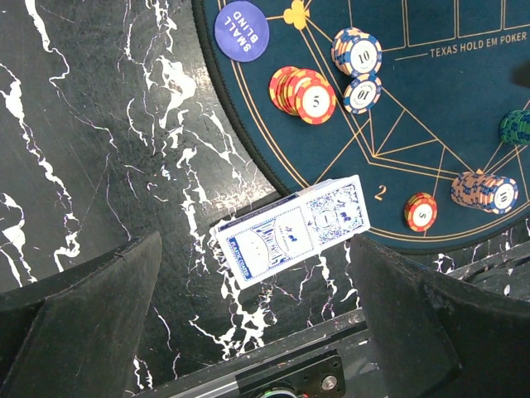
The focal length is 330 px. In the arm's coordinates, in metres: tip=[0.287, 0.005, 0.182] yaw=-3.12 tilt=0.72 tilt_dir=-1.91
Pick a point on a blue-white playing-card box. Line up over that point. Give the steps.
Blue-white playing-card box: at (269, 240)
Where the gripper would land: (204, 184)
Offset right in the picture ≈ 0.058 m
Offset up in the picture ≈ -0.052 m
Picture right, in the arm's axes = (cos(yaw), sin(yaw)) = (cos(-3.12), sin(-3.12)) = (-1.000, -0.022)
Picture up, in the arm's axes = (-sin(yaw), cos(yaw)) = (0.022, -1.000)
Move = offset right · picture right + offset up · picture up = 0.058 · (-1.000, -0.022) + (-0.052) · (0.022, -1.000) = (-0.059, 0.051) m
New position = tip + move = (0.287, 0.005) + (-0.059, 0.051) = (0.228, 0.056) m
Length of the move = √((-0.059)² + 0.051²) = 0.078 m
Lined up before moving (within 0.02 m)? 0.078 ≥ 0.02, so no
